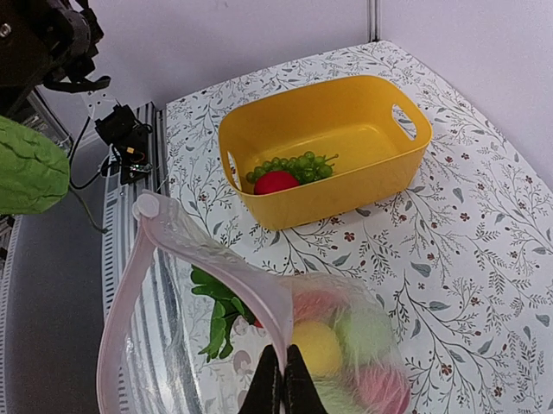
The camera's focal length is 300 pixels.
### What distance is the spot at pixel 465,34 from the camera at?
487mm.

### Is the spot at pixel 140,348 nearer to the point the photo was taken from than the spot at pixel 432,116?
Yep.

### How much greater is the camera distance to the spot at pixel 123,190 than to the spot at pixel 476,305?
250mm.

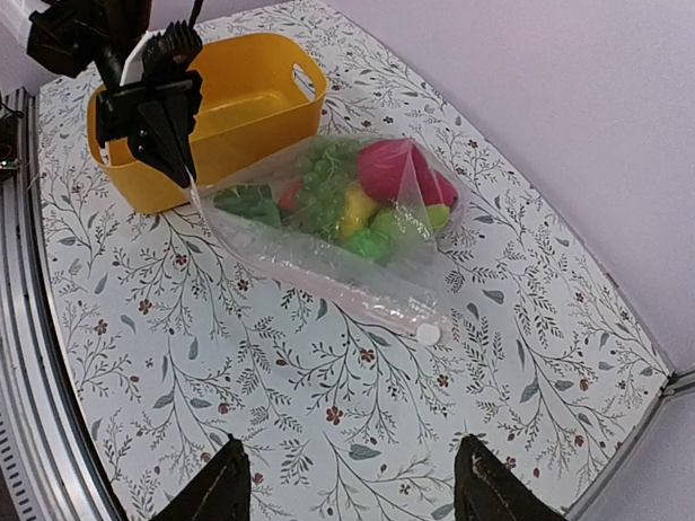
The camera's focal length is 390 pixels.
### What distance is the spot at pixel 496,350 from the camera at?
430mm.

### Is the spot at pixel 337,158 nearer to the point the photo was taken from than the spot at pixel 310,15?
Yep.

### How much greater is the camera distance to the spot at pixel 82,84 than to the spot at pixel 55,455?
292mm.

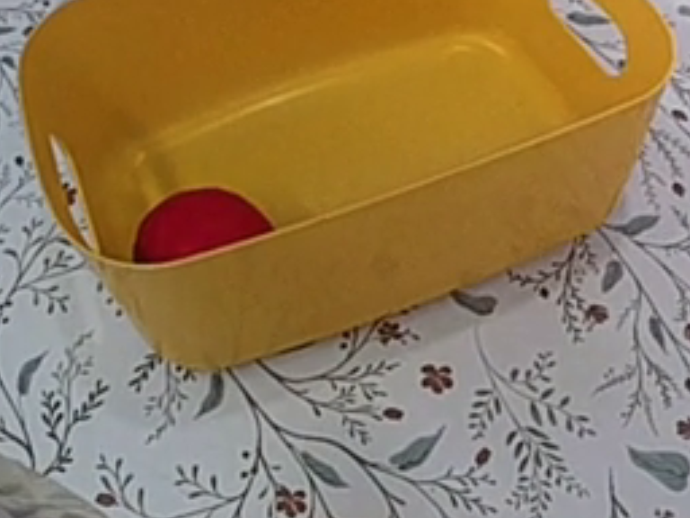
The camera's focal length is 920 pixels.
### What distance is the spot at pixel 591,319 from the camera at?
471mm.

### Is the spot at pixel 133,298 nearer to the point the photo was taken from than the spot at pixel 4,435?
Yep.

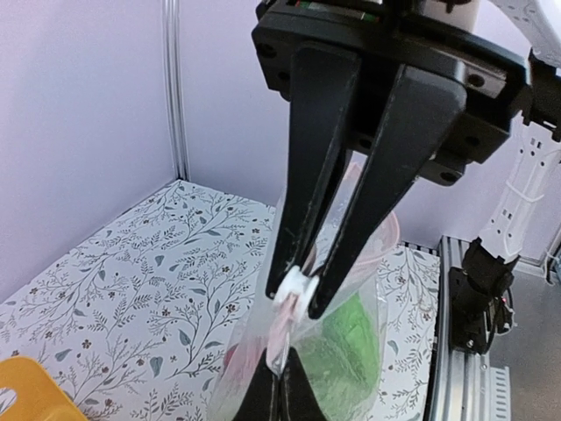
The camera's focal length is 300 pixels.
### What distance is the spot at pixel 24,208 from the camera at?
429mm.

### Is the spot at pixel 81,340 nearer to the point the photo was taken from than the spot at pixel 323,89?
Nope.

